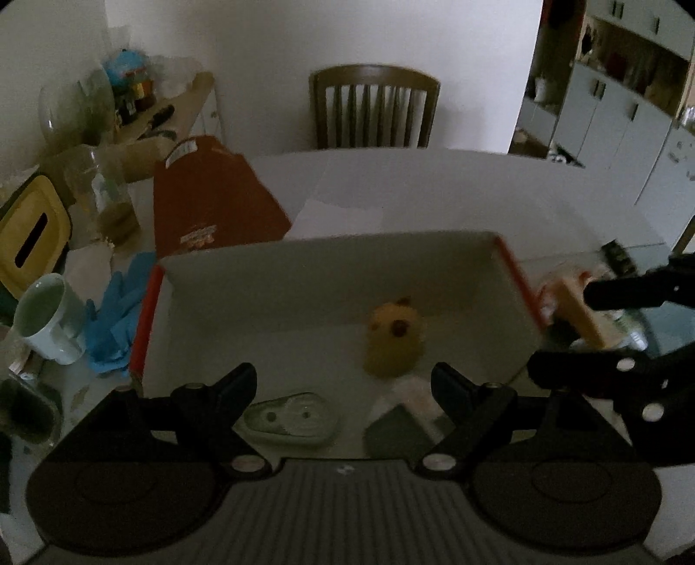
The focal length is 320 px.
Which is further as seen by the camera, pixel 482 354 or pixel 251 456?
pixel 482 354

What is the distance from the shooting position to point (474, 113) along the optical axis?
1184mm

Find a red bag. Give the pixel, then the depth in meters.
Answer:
(213, 200), 0.376 meters

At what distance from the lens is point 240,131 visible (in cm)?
106.8

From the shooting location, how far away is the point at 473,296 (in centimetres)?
30.3

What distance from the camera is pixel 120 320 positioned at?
10.55 inches

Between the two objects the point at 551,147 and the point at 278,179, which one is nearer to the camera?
the point at 278,179

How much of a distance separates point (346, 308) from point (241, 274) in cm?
9.9

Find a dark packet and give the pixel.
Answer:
[399, 430]

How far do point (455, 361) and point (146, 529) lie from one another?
29.2 centimetres

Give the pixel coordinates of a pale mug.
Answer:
[45, 321]

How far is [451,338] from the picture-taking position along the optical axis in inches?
12.00

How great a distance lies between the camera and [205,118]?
76.0 cm

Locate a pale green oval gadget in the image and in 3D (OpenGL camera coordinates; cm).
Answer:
[291,417], at (-4.2, -10.2, -24.3)

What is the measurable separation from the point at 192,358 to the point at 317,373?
11.3 centimetres

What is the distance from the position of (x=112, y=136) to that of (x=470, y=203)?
77.9 centimetres

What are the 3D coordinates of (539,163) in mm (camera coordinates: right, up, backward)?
(433, 279, -585)

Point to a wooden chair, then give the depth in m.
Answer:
[374, 75], 0.963 m

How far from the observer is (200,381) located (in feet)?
0.886

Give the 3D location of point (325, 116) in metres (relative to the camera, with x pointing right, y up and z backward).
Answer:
(-0.064, 0.627, -1.062)

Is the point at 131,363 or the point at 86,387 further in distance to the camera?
the point at 86,387

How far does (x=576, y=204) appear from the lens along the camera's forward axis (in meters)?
0.495

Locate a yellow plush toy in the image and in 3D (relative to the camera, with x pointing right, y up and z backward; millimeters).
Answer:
[393, 341], at (37, -38, -237)
